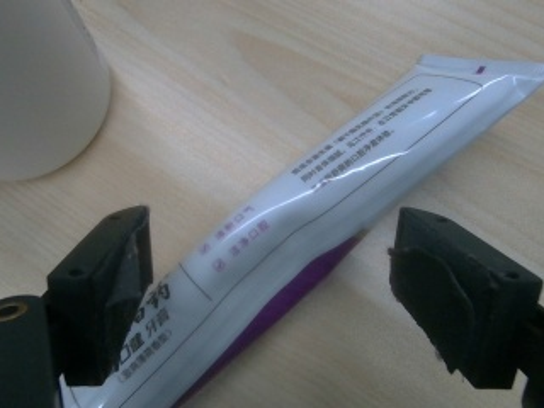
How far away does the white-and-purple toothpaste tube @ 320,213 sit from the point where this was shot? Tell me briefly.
About 11.3 cm.
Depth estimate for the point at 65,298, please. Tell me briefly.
It's about 6.0 cm away.
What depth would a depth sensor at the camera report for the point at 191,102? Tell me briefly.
Approximately 14.7 cm.
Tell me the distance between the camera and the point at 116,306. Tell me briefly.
About 7.0 cm.
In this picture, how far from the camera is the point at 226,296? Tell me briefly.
Maybe 10.7 cm.
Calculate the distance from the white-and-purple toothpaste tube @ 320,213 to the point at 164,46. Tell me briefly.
That's roughly 10.0 cm.
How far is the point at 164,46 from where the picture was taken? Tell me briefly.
Depth: 15.2 cm.
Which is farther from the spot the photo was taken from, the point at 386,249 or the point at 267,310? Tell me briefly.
the point at 386,249
